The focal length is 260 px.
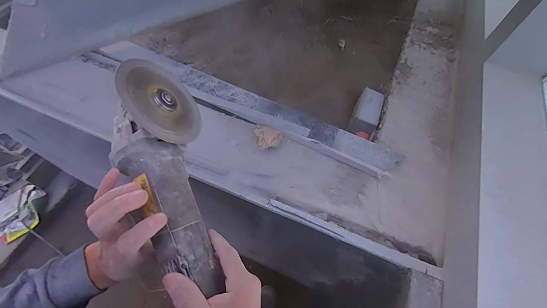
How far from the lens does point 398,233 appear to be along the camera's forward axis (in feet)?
1.575

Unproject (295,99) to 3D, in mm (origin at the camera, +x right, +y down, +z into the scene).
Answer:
(64, -159, 748)

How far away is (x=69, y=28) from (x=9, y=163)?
1351 millimetres

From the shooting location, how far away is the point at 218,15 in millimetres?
809

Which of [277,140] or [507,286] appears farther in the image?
[277,140]

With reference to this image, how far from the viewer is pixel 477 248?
1.217 ft

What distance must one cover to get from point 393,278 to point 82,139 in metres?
1.518

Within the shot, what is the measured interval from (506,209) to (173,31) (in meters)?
0.904

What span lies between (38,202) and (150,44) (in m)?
1.278

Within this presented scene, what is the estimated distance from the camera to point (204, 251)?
26.7cm

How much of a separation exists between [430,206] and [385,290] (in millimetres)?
181

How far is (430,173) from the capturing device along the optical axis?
0.533 meters

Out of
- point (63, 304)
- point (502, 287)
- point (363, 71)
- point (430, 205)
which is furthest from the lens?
point (363, 71)

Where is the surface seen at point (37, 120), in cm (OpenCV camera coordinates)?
(-105.3, -14.9, 114.4)

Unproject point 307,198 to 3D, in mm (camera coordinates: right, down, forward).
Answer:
(68, 88, 505)

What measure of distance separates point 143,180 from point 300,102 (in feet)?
1.790

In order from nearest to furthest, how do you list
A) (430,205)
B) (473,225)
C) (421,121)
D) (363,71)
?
(473,225) < (430,205) < (421,121) < (363,71)

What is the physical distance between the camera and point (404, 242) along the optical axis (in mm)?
479

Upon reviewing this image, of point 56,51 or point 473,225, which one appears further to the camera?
point 56,51

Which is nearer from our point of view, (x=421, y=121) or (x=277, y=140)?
(x=277, y=140)

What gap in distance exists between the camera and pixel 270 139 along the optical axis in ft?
1.755

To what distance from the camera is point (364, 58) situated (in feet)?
2.620

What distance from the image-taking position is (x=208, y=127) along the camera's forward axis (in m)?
0.556
